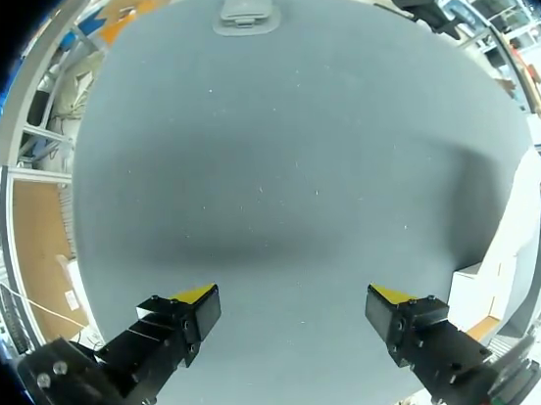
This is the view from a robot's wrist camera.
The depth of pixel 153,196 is 17.5 centimetres.
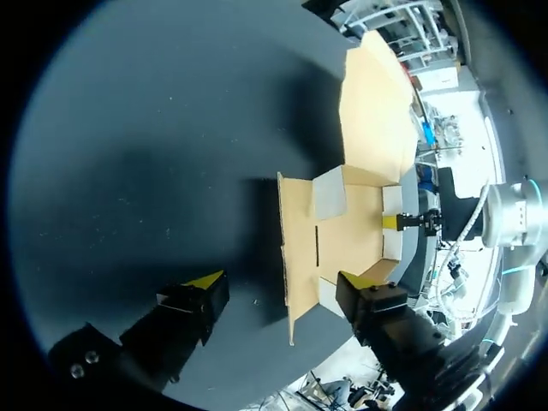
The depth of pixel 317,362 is 20.1 centimetres.
